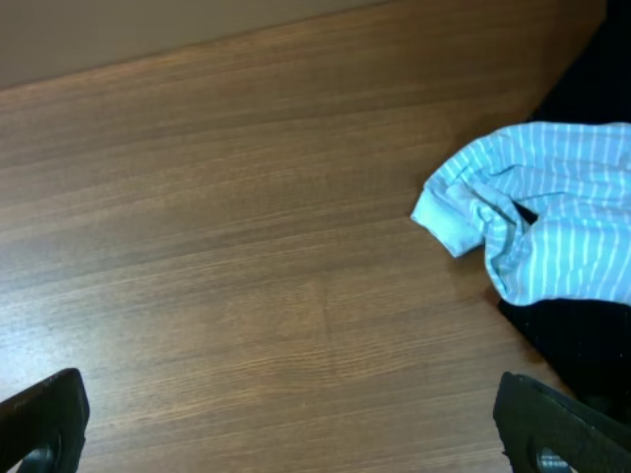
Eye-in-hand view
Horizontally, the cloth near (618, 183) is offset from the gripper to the right.
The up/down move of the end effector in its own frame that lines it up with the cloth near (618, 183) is 3.1 centimetres down.
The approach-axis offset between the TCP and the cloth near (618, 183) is 25.5 centimetres.
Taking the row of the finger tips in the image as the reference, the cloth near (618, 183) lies above it.
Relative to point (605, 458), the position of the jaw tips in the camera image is higher.
